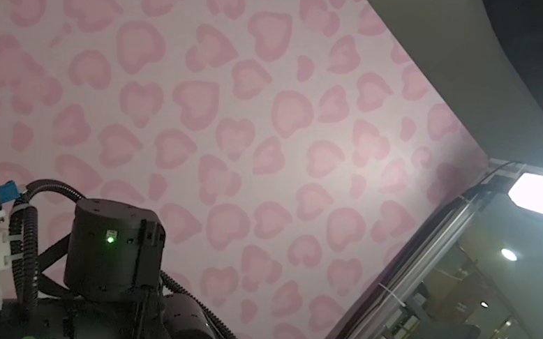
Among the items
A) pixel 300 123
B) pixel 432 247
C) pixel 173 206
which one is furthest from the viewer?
pixel 432 247

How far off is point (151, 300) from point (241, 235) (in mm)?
402

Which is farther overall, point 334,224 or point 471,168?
point 471,168

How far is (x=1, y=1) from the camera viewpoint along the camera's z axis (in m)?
0.578

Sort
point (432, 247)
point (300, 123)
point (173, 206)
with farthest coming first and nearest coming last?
point (432, 247) > point (300, 123) > point (173, 206)

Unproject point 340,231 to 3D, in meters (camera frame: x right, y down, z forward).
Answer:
(0.107, 0.098, 0.816)

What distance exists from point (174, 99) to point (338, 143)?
11.05 inches

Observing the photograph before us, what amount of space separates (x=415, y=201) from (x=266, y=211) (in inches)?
10.59

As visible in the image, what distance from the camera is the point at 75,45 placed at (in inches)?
24.52

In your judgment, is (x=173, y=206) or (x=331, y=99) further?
(x=331, y=99)

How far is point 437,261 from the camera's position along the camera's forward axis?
0.847m

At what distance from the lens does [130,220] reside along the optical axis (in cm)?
33.8

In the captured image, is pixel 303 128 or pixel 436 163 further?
pixel 436 163

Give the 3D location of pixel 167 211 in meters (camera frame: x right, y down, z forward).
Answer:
(-0.166, 0.061, 0.706)

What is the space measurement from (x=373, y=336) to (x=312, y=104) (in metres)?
0.376

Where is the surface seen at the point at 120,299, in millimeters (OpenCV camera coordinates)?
(-118, 93, 346)

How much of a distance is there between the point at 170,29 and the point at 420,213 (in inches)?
20.33

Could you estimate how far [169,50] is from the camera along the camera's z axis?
2.217 ft

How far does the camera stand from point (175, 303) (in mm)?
388

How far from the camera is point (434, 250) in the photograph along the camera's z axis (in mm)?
841

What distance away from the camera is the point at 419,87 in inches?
32.93

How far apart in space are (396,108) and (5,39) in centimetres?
61.5

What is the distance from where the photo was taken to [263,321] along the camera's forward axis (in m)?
0.785
